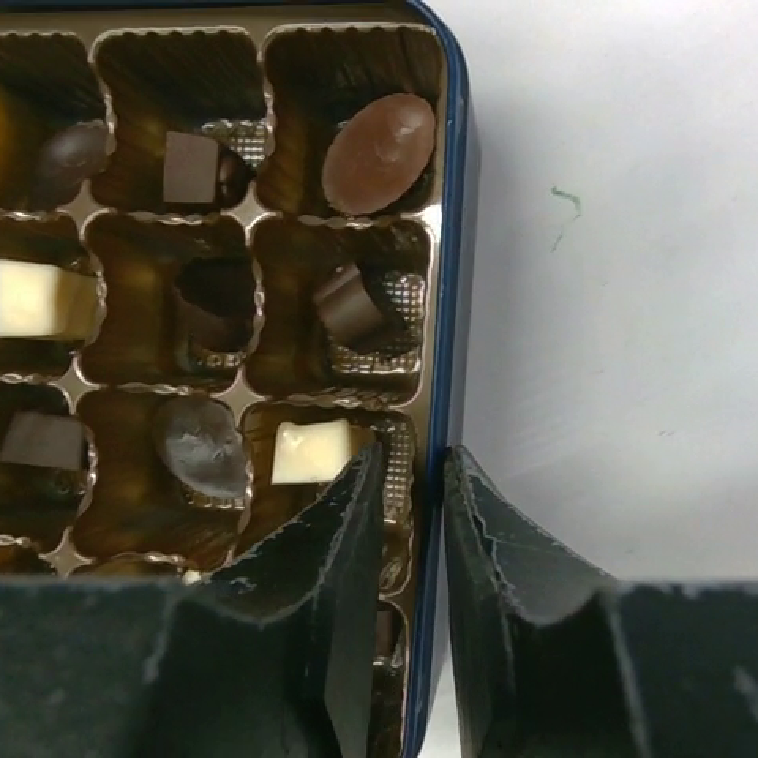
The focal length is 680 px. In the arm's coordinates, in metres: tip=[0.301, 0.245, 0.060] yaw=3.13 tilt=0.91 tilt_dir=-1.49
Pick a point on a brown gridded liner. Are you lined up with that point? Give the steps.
Brown gridded liner: at (256, 78)
Where the gripper would land if lowered vertically: (411, 458)
Offset right in the image ≈ -0.041 m
Offset up in the image ≈ 0.094 m
Image right, in the arm's axes = (cos(yaw), sin(yaw)) = (cos(3.13), sin(3.13)) = (-1.000, 0.012)
Image up, in the arm's axes = (-sin(yaw), cos(yaw)) = (-0.012, -1.000)
Move = offset right × image right + offset up × image up = -0.041 × (-1.000, 0.012) + 0.094 × (-0.012, -1.000) = (0.040, -0.094) m
Goal = tip + move = (0.301, 0.245) + (0.040, -0.094) = (0.341, 0.151) m
Length of the move = √(0.040² + (-0.094)²) = 0.102 m
Lined up (within 0.02 m)? 0.102 ≥ 0.02, so no
